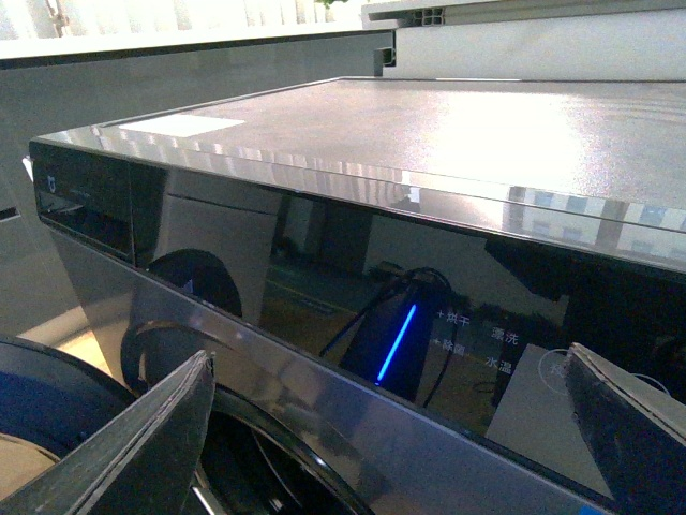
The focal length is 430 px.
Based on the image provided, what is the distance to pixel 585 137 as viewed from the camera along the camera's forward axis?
294 mm

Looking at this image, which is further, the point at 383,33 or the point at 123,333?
the point at 383,33

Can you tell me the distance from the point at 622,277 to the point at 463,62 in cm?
62.8

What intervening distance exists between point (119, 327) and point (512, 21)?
65.1cm

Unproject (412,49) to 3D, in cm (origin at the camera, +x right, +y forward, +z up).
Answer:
(11.5, 71.2, 35.6)

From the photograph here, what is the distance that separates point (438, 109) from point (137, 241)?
1.000 ft

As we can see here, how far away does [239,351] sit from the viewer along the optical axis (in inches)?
12.31

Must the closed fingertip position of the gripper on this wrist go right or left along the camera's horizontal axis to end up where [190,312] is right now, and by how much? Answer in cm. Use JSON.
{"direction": "left", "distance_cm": 12.8}

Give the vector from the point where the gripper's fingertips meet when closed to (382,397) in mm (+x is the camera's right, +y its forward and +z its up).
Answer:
(13, 132, -51)

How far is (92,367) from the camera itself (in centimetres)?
47.4

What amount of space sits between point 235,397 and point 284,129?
23.9 cm

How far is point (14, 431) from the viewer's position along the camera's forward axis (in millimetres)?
428

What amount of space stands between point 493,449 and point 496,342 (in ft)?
0.20

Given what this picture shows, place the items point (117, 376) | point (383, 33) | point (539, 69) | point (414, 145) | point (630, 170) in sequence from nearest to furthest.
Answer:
point (630, 170), point (414, 145), point (117, 376), point (539, 69), point (383, 33)

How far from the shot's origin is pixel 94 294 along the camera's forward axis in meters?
0.44

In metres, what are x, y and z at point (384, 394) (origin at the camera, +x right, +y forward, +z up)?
(0.022, 0.232, -0.072)

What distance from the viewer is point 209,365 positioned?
0.10m

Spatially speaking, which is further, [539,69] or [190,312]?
[539,69]

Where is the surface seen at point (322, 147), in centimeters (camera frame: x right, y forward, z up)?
(-1.6, 31.1, 8.4)

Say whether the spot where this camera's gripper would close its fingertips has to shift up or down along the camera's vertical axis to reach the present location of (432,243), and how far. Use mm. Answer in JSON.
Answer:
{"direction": "up", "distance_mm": 30}

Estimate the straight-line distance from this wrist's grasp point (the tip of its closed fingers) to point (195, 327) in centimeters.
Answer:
27.0

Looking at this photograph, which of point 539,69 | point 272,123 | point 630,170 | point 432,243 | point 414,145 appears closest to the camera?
point 432,243

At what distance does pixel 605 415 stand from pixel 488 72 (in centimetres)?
67.7

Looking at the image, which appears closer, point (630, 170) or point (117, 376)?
point (630, 170)

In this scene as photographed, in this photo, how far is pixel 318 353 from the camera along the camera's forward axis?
254 mm

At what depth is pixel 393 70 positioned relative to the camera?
29.29 inches

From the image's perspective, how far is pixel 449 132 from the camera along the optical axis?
33.4cm
